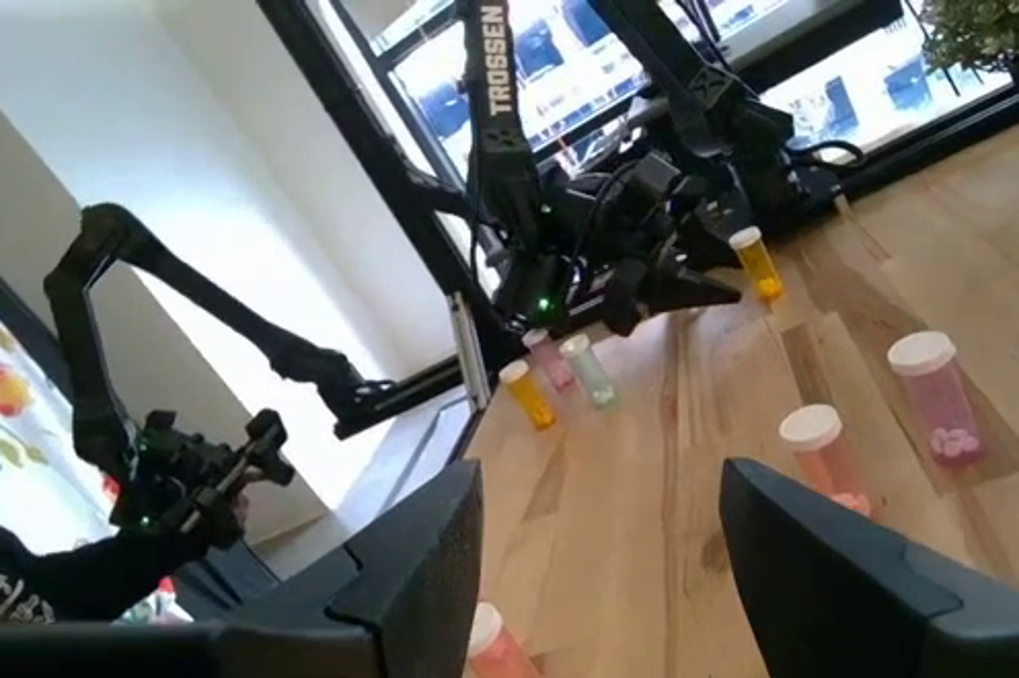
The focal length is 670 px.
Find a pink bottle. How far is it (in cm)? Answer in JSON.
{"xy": [921, 356], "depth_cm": 30.3}
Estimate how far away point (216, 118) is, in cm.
342.4
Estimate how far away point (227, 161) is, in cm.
338.0
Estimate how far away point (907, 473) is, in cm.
33.3
